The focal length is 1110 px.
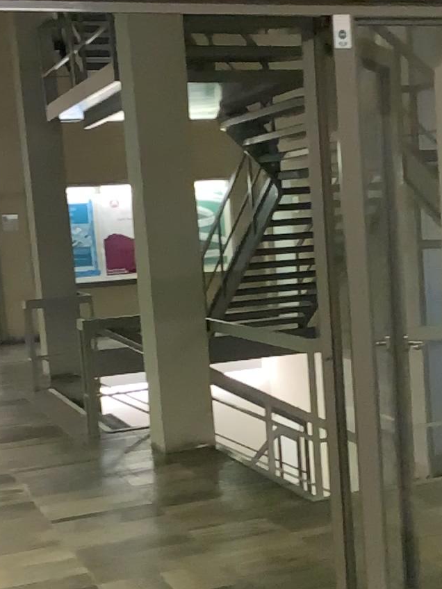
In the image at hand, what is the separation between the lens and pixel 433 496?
13.4 feet

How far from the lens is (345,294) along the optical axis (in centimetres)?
335

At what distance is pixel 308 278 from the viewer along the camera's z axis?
11.3 ft

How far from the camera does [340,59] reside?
10.5 feet

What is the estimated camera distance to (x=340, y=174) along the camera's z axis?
3.27 metres
